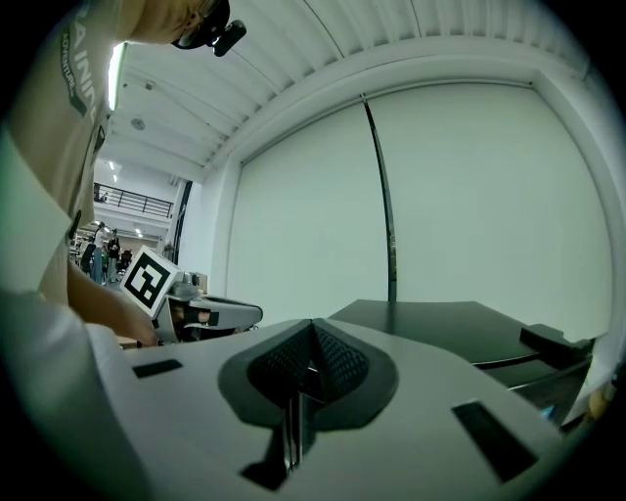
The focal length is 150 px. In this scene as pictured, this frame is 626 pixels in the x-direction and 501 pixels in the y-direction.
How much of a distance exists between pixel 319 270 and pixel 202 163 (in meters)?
2.90

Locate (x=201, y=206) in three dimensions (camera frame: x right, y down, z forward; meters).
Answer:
(-1.862, -0.645, 2.068)

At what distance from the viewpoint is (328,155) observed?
1.06 meters

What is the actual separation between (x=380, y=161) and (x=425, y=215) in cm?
45.5

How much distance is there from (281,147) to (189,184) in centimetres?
578.3

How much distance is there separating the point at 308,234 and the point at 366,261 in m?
0.45

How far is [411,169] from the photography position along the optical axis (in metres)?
0.74

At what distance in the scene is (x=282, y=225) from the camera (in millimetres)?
1210

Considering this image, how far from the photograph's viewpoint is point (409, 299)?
0.70 metres

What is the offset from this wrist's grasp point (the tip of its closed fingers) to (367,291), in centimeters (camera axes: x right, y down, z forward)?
(31.2, 20.3, 67.8)

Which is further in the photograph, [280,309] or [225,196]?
[225,196]

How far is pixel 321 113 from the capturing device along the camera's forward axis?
1.16 meters

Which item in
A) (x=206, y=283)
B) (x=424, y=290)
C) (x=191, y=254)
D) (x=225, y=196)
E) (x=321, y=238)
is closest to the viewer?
(x=424, y=290)

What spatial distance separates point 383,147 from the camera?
0.85m

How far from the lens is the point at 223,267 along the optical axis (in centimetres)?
159.0

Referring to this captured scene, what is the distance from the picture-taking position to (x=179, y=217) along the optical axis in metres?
4.50

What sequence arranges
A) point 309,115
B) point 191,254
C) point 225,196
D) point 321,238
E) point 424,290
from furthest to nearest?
point 191,254
point 225,196
point 309,115
point 321,238
point 424,290

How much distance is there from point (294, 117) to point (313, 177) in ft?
2.69

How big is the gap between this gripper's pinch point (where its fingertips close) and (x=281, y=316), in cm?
112.7

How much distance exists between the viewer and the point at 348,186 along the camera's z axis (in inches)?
36.78

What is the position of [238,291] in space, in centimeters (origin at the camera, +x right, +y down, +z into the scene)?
(-80.2, 48.6, 144.5)

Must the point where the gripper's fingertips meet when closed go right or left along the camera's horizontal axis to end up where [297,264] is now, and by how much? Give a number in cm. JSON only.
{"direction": "left", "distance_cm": 10.5}

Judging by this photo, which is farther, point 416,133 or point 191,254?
point 191,254

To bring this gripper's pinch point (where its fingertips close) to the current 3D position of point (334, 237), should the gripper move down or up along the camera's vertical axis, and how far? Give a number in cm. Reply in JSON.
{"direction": "up", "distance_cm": 10.8}

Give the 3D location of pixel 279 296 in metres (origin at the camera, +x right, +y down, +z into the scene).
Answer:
(-0.269, 0.399, 1.122)

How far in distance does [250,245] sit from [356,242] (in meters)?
1.04

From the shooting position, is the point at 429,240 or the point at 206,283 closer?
the point at 429,240
